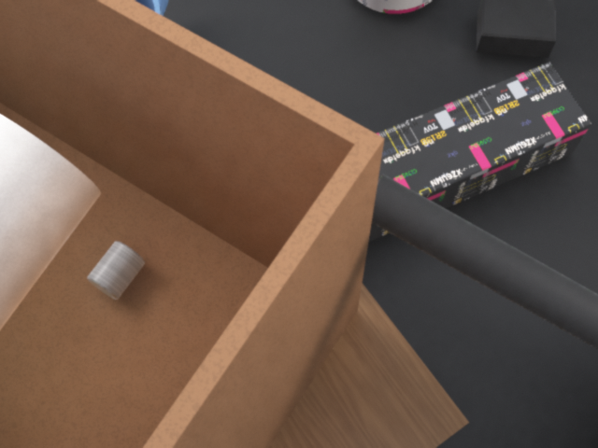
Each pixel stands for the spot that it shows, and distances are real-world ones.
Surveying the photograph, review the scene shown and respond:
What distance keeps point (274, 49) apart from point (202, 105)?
0.778 ft

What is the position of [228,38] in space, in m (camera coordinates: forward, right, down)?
(0.562, -0.049, -0.130)

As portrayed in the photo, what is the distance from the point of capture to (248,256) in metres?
0.496

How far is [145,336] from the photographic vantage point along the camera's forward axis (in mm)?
479

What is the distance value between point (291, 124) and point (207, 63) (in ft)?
0.124

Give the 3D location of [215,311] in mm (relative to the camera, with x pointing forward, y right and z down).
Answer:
(484, -50, 53)

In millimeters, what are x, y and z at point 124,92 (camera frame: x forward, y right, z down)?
(377, -82, -62)

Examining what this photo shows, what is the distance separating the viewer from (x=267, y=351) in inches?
11.71

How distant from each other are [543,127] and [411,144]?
8.0 centimetres

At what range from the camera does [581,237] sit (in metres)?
0.500

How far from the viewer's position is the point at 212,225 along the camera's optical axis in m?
0.486

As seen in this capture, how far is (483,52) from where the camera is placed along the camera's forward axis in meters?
0.551

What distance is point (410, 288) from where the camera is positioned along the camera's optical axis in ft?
1.609

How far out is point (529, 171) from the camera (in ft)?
1.685

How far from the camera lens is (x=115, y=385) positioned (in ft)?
1.536
